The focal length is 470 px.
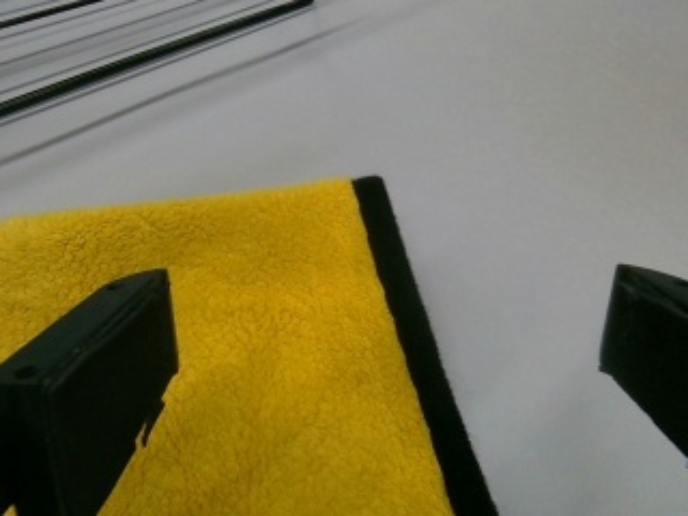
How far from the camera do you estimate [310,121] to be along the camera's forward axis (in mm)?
202

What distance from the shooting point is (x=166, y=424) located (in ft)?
0.40

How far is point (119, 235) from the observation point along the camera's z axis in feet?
0.46

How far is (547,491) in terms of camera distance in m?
0.13

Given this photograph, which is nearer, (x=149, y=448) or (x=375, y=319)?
(x=149, y=448)

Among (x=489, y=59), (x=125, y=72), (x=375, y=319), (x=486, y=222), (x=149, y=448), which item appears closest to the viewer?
(x=149, y=448)

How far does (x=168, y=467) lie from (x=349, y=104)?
161 mm

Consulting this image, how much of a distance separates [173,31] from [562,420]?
236 millimetres

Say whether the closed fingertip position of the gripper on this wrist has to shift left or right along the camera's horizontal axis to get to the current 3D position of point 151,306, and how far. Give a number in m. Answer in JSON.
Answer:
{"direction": "left", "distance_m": 0.043}

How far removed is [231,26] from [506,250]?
6.82 inches

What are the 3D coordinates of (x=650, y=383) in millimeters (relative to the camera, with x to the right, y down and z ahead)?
(52, 22, 80)

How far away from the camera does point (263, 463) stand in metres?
0.12

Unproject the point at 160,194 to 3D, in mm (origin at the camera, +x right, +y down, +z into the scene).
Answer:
(-68, -24, 172)

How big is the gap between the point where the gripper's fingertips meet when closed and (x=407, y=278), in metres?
0.05

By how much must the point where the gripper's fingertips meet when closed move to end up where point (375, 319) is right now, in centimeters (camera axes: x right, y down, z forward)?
(0.1, 1.2, 3.4)

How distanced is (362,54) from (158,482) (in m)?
0.20

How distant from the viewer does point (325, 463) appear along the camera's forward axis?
0.12 meters

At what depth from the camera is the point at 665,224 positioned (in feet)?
0.63

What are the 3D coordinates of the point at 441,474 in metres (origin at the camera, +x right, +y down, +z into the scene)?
(0.027, 0.059, 0.128)

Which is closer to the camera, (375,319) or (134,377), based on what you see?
(134,377)

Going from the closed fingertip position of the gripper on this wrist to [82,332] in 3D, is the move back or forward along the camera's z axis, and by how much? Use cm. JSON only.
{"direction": "back", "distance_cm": 4.6}

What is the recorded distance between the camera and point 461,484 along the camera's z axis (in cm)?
12.7

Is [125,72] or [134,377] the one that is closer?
[134,377]

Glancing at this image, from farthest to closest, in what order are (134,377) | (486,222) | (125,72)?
1. (125,72)
2. (486,222)
3. (134,377)

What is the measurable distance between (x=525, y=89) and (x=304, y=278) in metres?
0.16

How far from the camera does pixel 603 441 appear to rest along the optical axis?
0.14 metres
